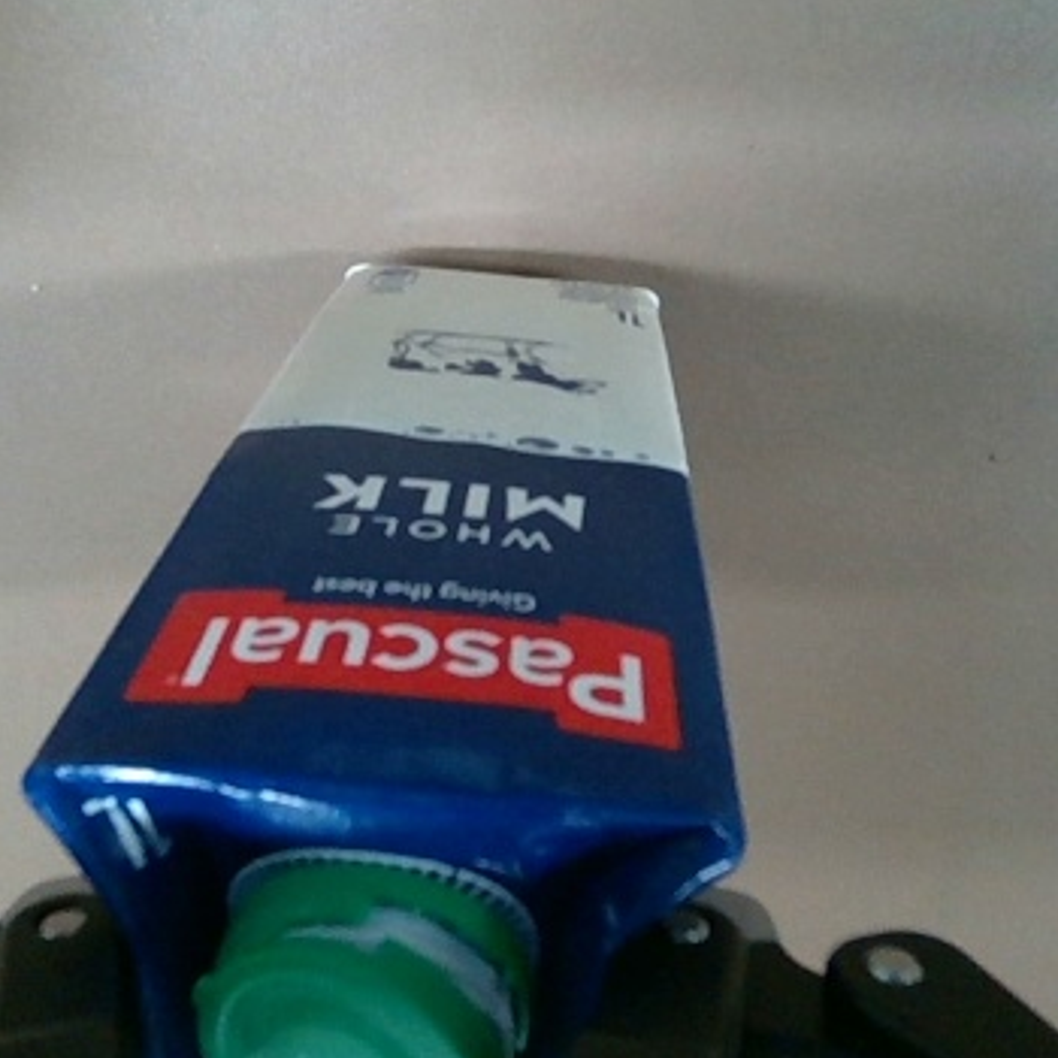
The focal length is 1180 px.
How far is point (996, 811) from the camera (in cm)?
36.2
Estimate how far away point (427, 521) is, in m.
0.156
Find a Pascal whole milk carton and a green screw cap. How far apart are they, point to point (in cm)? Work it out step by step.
Pascal whole milk carton: pixel (382, 766), depth ~ 11.3 cm
Green screw cap: pixel (364, 999), depth ~ 10.5 cm
Offset across the image ~ 1.9 cm
Depth offset = 11.3 - 10.5 = 0.8 cm
Total distance = sqrt(offset across the image**2 + depth offset**2) = sqrt(1.9**2 + 0.8**2) = 2.1 cm
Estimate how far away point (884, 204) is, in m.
0.300
